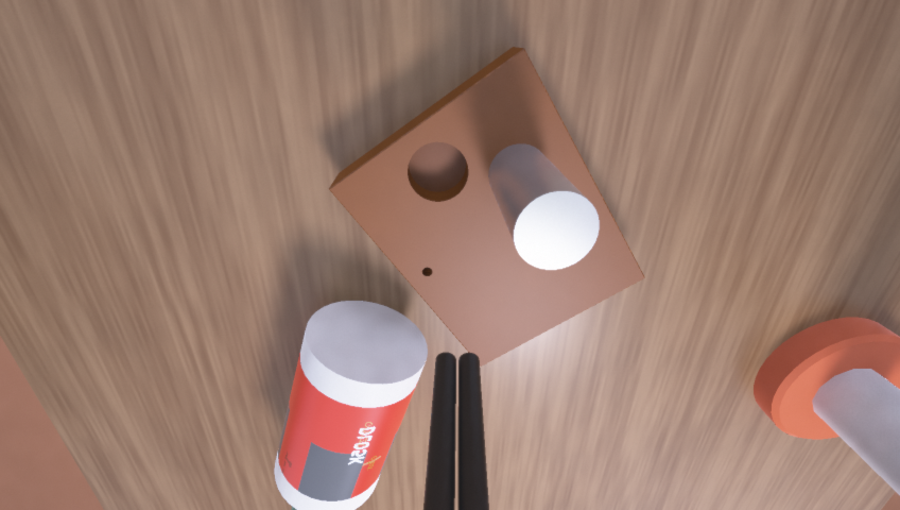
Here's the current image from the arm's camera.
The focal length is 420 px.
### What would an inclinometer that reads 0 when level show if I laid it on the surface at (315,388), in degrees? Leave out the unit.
36

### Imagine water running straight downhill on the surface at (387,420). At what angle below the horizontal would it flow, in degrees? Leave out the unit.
38

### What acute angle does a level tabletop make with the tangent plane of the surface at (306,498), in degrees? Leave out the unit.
16

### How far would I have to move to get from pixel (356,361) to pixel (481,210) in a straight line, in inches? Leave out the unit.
4

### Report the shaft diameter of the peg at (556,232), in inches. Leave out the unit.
1

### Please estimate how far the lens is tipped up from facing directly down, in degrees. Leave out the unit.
28

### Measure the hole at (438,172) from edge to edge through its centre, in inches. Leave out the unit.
1

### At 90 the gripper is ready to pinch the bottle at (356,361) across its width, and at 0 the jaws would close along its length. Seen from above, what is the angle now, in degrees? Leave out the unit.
71

